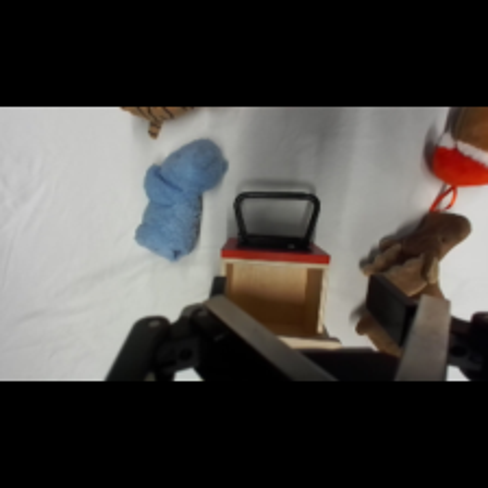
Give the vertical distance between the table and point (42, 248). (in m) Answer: 0.000 m
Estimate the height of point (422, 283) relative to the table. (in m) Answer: 0.059 m
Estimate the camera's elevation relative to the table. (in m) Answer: 0.358 m
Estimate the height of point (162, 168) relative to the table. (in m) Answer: 0.044 m
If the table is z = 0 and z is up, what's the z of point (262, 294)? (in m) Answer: 0.022 m
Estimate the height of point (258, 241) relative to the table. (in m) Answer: 0.039 m
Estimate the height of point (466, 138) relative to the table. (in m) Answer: 0.038 m
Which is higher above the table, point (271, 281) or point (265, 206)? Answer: point (271, 281)
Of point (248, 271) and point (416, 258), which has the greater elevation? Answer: point (416, 258)
